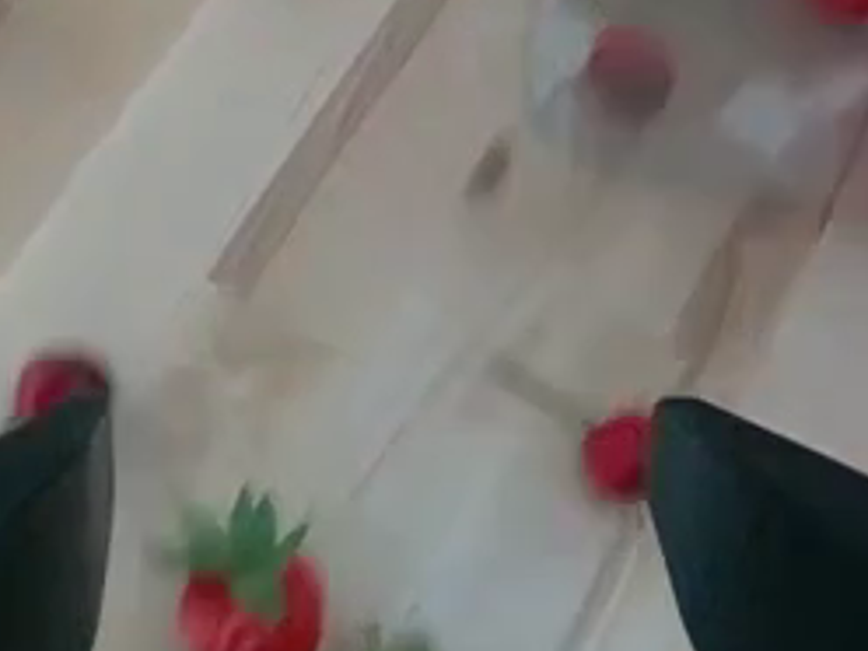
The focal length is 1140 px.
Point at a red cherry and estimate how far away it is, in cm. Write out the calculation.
Pixel: (68, 372)
Edge pixels: (17, 390), (104, 364)
Span in pixels = √((104 - 17)² + (390 - 364)²) = 91 px
Actual span ≈ 2.1 cm
Distance from the camera = focal length · actual span / span in pixels = 1140 · 2.1 / 91 = 26.3 cm
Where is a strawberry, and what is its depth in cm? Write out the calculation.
Pixel: (253, 600)
Edge pixels: (183, 596), (323, 596)
Span in pixels = 323 - 183 = 140 px
Actual span ≈ 3.0 cm
Distance from the camera = focal length · actual span / span in pixels = 1140 · 3.0 / 140 = 24.4 cm
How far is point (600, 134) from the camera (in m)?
0.310
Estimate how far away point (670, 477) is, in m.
0.102
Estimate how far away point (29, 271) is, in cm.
28.7
